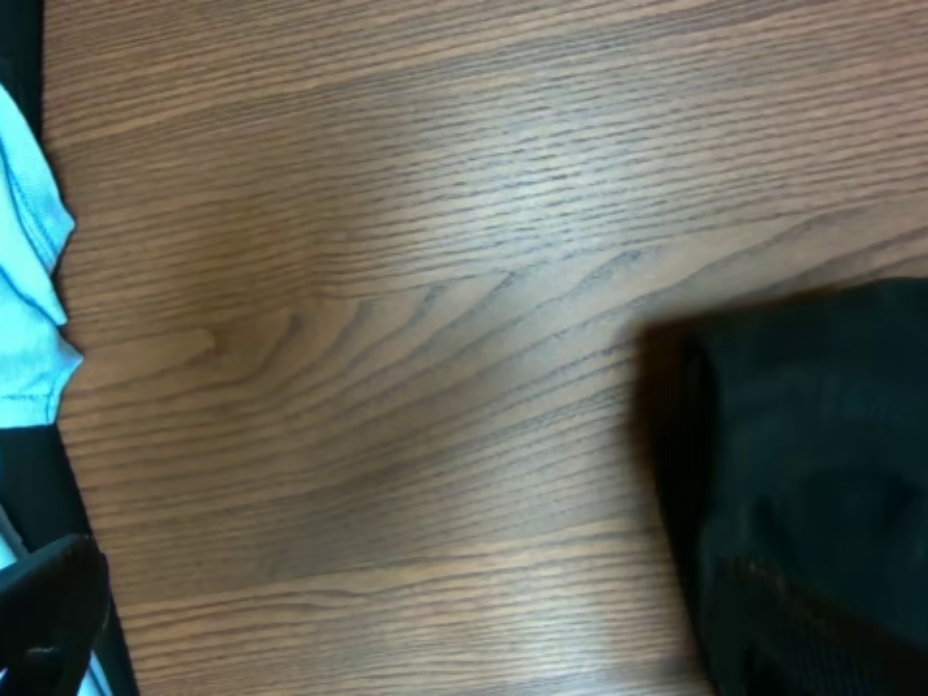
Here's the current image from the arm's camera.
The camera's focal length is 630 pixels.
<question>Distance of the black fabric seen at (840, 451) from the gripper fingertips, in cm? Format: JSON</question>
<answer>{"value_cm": 25.9}</answer>
